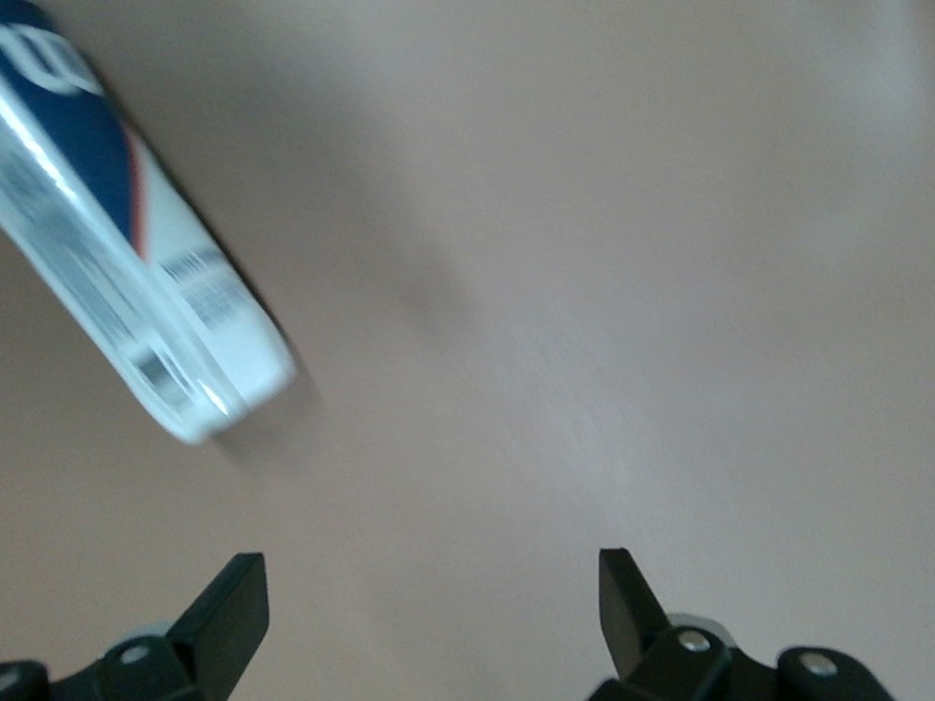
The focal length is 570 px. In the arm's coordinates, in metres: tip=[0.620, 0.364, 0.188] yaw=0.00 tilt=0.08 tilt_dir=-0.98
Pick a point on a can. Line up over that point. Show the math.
Can: at (124, 262)
Going straight down, the gripper lands at: (436, 398)
Offset right in the picture ≈ -0.138 m
Offset up in the picture ≈ 0.085 m
Picture right, in the arm's axes = (cos(yaw), sin(yaw)) = (cos(0.00), sin(0.00)) = (1.000, 0.000)
Picture up, in the arm's axes = (-sin(yaw), cos(yaw)) = (0.000, 1.000)
Move = offset right * picture right + offset up * picture up = -0.138 * (1.000, 0.000) + 0.085 * (0.000, 1.000) = (-0.138, 0.085) m
New position = tip + move = (0.620, 0.364) + (-0.138, 0.085) = (0.482, 0.449) m
Length of the move = sqrt((-0.138)^2 + 0.085^2) = 0.162 m
Already lined up (within 0.02 m)? 0.162 >= 0.02, so no
